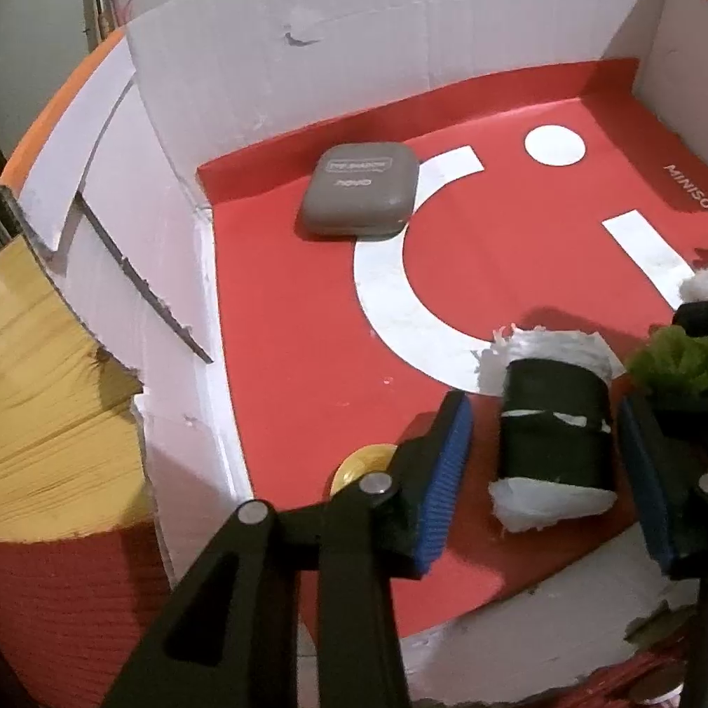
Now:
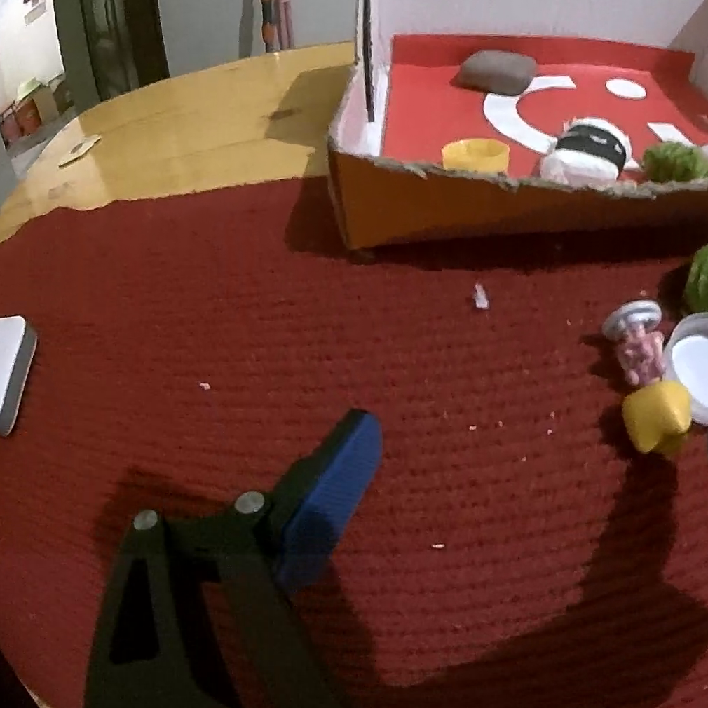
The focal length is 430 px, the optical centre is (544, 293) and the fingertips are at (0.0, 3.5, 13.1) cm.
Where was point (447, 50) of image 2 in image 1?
[278, 162]
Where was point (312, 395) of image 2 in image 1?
out of view
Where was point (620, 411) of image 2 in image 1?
out of view
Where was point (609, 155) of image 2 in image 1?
[595, 458]
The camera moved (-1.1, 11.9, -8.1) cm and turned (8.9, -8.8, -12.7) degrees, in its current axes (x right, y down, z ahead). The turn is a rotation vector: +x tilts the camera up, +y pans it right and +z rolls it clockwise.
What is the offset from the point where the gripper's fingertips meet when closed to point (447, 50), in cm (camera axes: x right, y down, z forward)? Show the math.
Same point in image 1: (278, 162)
Lens distortion: too large to triangulate
Depth: about 26.6 cm
Right of the camera: about -6.9 cm
Down from the camera: about -17.4 cm
From the fingertips = (right, down, depth) - fingertips = (-6.9, -17.4, 26.6) - (0.0, 3.5, 13.1) = (-6.9, -20.9, 13.5) cm
If I closed now, would that point be between the fingertips? no
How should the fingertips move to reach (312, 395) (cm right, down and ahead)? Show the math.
Same point in image 1: out of view, so can't triangulate
Depth: about 11.5 cm
Right of the camera: about -7.0 cm
Down from the camera: about 3.1 cm
From the fingertips = (right, down, depth) - fingertips = (-7.0, 3.1, 11.5) - (0.0, 3.5, 13.1) = (-7.0, -0.4, -1.6) cm
If I closed now, would that point be between the fingertips? no
